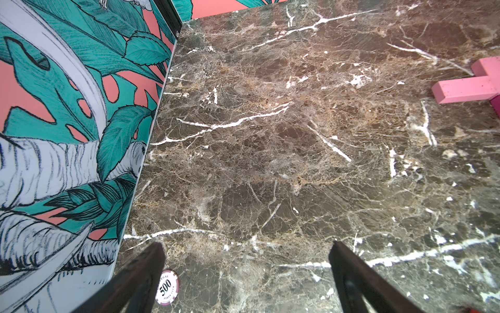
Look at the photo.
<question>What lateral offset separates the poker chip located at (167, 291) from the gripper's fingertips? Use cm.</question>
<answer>11.2 centimetres to the left</answer>
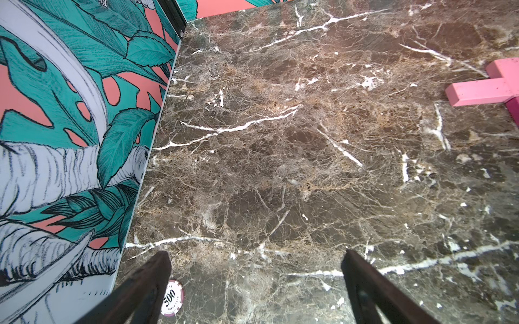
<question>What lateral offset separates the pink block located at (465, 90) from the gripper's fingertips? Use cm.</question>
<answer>29.7 centimetres to the right</answer>
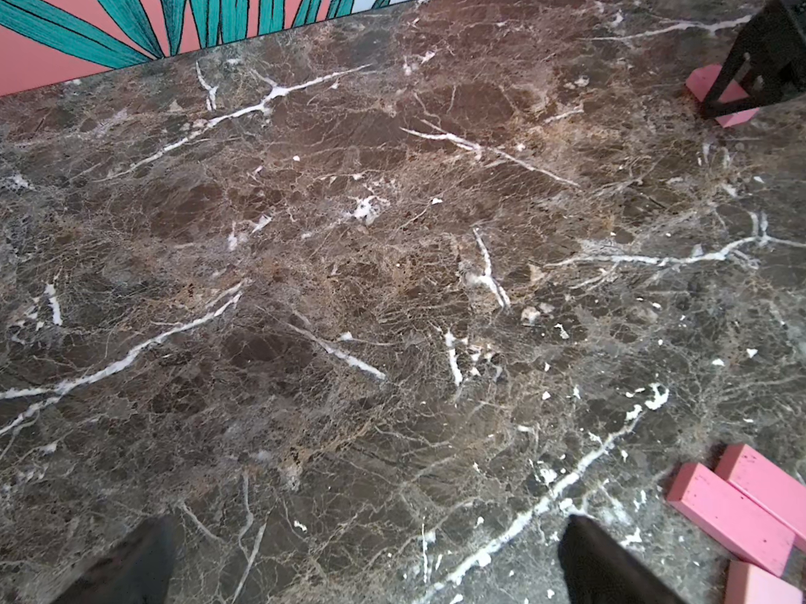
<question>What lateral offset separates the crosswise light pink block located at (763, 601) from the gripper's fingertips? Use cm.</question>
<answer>22.8 centimetres to the right</answer>
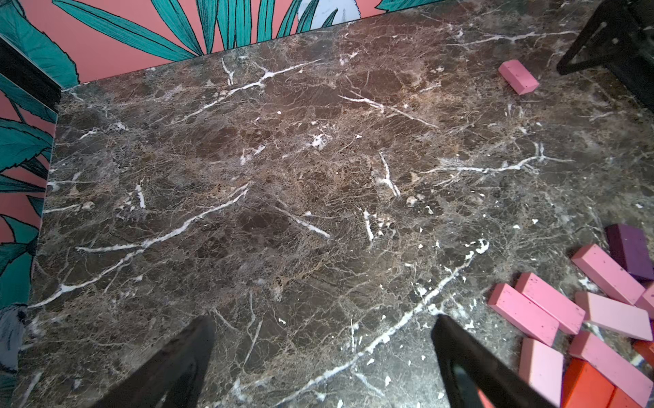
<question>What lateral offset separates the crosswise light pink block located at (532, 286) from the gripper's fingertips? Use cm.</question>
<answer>24.1 centimetres to the right</answer>
